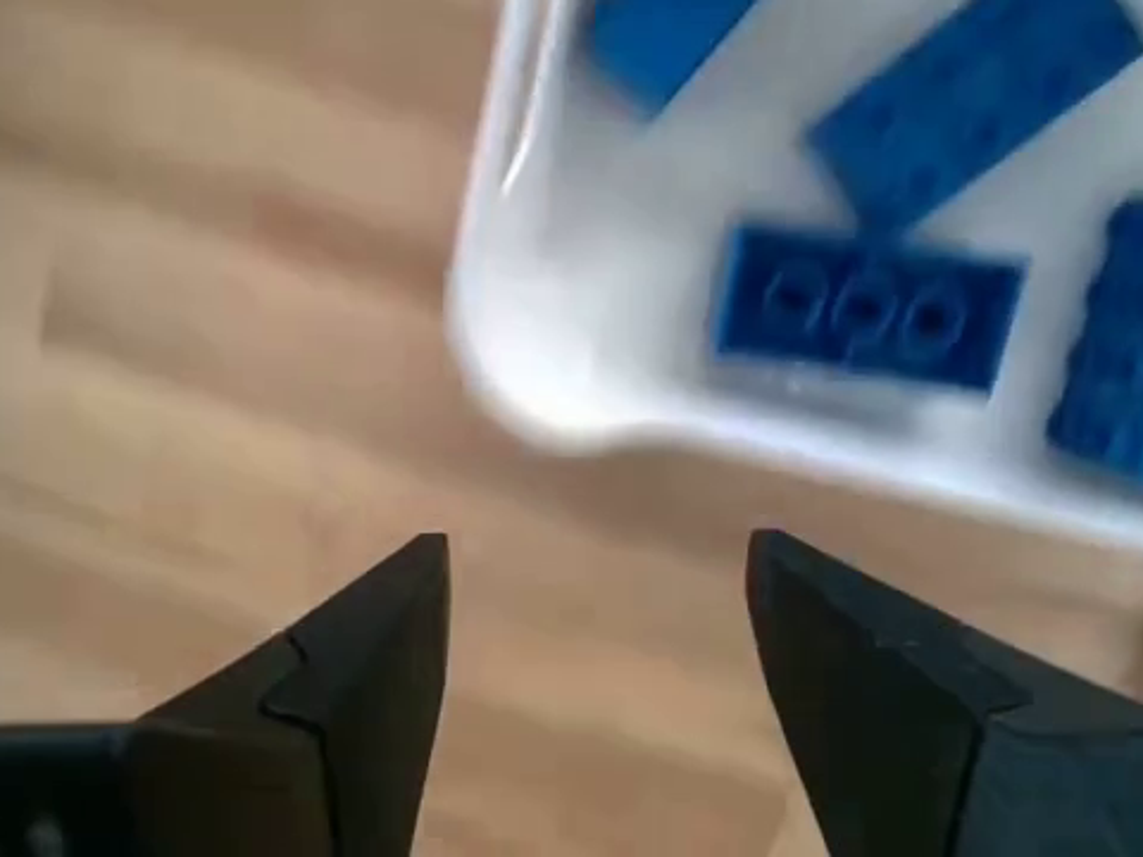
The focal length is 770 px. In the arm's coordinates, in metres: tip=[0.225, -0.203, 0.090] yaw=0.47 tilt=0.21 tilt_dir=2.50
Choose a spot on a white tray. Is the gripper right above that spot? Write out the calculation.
White tray: at (606, 194)
Where the gripper would land: (607, 434)
Offset right in the image ≈ -0.002 m
Offset up in the image ≈ 0.063 m
Image right, in the arm's axes = (cos(yaw), sin(yaw)) = (cos(0.47), sin(0.47)) = (0.892, 0.453)
Image up, in the arm's axes = (-sin(yaw), cos(yaw)) = (-0.453, 0.892)
Move = offset right * image right + offset up * image up = -0.002 * (0.892, 0.453) + 0.063 * (-0.453, 0.892) = (-0.030, 0.055) m
Goal = tip + move = (0.225, -0.203) + (-0.030, 0.055) = (0.195, -0.148) m
Distance to move = sqrt((-0.030)^2 + 0.055^2) = 0.063 m
Lined up (within 0.02 m)? 0.063 >= 0.02, so no
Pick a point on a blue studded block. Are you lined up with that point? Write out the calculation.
Blue studded block: at (848, 305)
Where the gripper would land: (607, 434)
Offset right in the image ≈ 0.053 m
Offset up in the image ≈ 0.035 m
Image right, in the arm's axes = (cos(yaw), sin(yaw)) = (cos(0.47), sin(0.47)) = (0.892, 0.453)
Image up, in the arm's axes = (-sin(yaw), cos(yaw)) = (-0.453, 0.892)
Move = offset right * image right + offset up * image up = 0.053 * (0.892, 0.453) + 0.035 * (-0.453, 0.892) = (0.031, 0.055) m
Goal = tip + move = (0.225, -0.203) + (0.031, 0.055) = (0.256, -0.148) m
Distance to move = sqrt(0.031^2 + 0.055^2) = 0.063 m
Lined up (within 0.02 m)? 0.063 >= 0.02, so no
